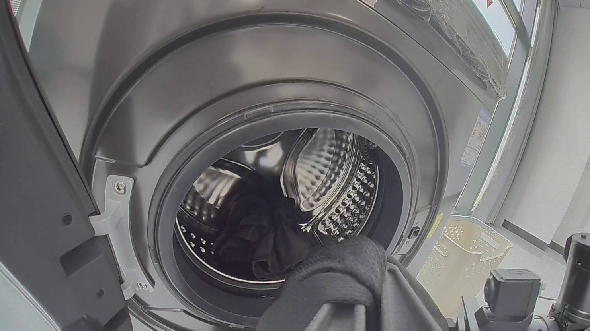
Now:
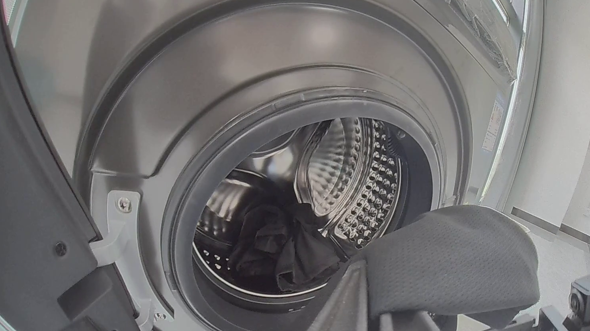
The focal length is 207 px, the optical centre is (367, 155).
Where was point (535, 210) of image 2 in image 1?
[526, 225]
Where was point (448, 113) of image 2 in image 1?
[423, 128]
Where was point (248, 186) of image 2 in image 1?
[238, 177]
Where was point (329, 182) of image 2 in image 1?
[318, 179]
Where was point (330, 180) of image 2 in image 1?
[319, 177]
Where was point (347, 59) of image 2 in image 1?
[319, 76]
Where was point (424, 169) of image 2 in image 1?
[396, 179]
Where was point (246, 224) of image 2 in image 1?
[232, 212]
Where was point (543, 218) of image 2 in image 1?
[533, 234]
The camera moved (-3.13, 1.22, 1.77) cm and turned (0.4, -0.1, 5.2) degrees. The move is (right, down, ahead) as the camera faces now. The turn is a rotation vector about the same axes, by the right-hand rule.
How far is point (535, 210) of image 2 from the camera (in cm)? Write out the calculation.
Same point in image 1: (526, 225)
Lens distortion: too large to triangulate
Depth by eye ≈ 175.3 cm
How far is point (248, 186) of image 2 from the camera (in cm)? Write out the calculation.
Same point in image 1: (238, 177)
Lens distortion: too large to triangulate
Depth by eye ≈ 40.3 cm
